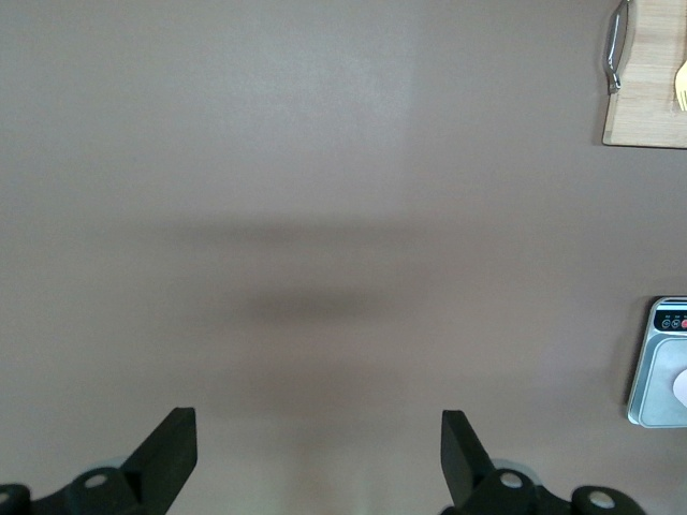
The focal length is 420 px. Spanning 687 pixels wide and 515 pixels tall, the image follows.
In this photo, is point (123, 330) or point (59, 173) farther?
point (123, 330)

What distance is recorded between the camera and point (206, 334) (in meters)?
0.54

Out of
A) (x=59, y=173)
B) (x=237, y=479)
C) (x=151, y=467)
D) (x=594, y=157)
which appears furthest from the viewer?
(x=237, y=479)

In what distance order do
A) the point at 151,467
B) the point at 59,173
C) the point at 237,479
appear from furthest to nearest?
the point at 237,479 → the point at 59,173 → the point at 151,467

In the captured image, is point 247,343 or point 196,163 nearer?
point 196,163

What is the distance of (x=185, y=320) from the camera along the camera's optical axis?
53.3 centimetres

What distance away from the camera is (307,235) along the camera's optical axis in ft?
1.70

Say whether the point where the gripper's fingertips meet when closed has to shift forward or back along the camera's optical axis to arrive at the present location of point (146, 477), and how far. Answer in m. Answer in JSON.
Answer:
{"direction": "back", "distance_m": 0.049}

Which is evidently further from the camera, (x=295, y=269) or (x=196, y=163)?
(x=295, y=269)

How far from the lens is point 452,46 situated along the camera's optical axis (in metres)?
0.47

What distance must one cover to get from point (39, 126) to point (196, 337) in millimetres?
301

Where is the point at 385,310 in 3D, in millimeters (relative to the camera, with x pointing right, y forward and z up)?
(52, 553, -64)

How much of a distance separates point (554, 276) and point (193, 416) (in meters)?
0.53

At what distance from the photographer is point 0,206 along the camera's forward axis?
0.48 metres

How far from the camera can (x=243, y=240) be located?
1.680 feet

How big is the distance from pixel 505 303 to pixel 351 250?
22.4 centimetres

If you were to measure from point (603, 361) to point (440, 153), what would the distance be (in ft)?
1.29

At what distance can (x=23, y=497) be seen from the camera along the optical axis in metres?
0.10

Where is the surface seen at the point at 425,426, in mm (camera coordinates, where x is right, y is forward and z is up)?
(116, 609, -242)

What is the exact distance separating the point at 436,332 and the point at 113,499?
505 mm

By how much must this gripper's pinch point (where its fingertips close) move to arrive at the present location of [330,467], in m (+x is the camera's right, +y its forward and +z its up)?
(-0.015, 0.451, -0.243)

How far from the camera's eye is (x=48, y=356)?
0.53 m

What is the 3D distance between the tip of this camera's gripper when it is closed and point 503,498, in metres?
0.08

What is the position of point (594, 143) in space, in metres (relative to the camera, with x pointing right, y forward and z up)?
(0.309, 0.515, 0.149)

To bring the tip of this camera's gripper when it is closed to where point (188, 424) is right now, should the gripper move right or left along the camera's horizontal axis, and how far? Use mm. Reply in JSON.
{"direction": "left", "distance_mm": 45}

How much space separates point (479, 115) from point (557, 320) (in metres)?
0.30

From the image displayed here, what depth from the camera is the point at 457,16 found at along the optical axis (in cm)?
46.3
